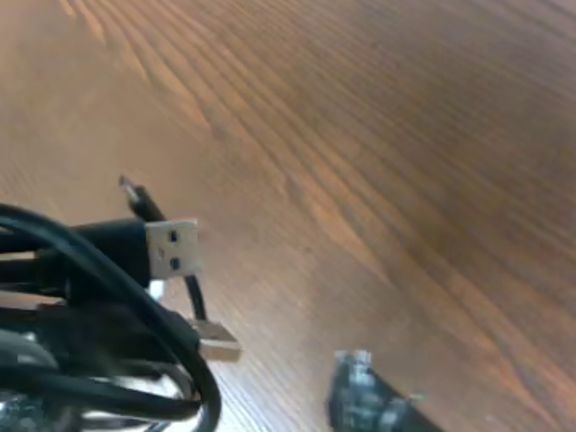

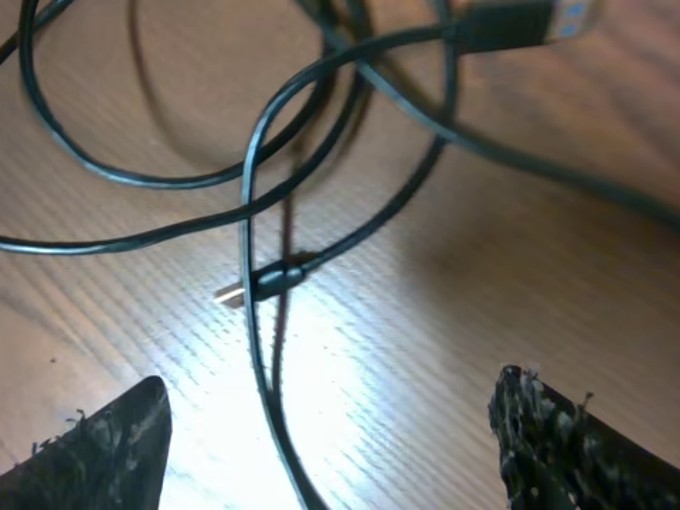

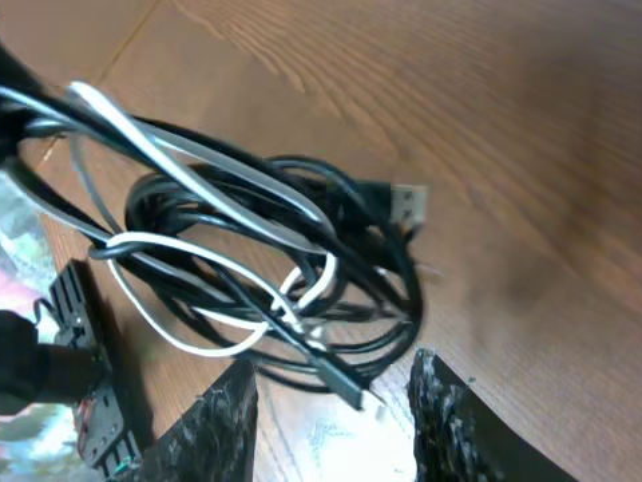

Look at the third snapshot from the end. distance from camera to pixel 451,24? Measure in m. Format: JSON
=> {"result_m": 0.396}
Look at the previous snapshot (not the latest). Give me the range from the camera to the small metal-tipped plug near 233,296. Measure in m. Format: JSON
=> {"result_m": 0.183}
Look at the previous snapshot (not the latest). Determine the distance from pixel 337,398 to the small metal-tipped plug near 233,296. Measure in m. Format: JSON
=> {"result_m": 0.057}
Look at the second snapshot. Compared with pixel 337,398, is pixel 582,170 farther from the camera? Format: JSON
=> {"result": false}
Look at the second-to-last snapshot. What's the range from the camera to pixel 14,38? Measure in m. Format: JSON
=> {"result_m": 0.205}
